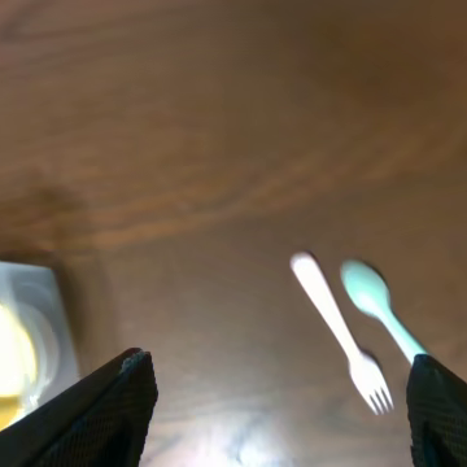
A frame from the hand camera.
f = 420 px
[INFO] the spoon located at (366,289) lateral side: Right.
[INFO] distance, fingertips to the fork located at (366,375): 31.5 cm.
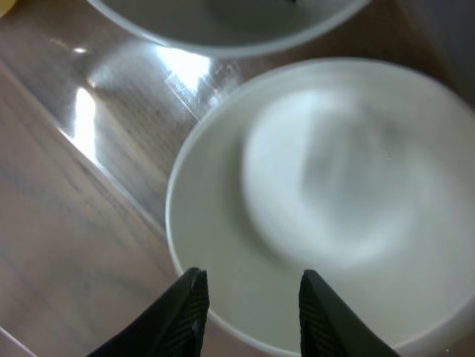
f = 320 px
[INFO] the white bowl located at (214,28) lateral side: Left.
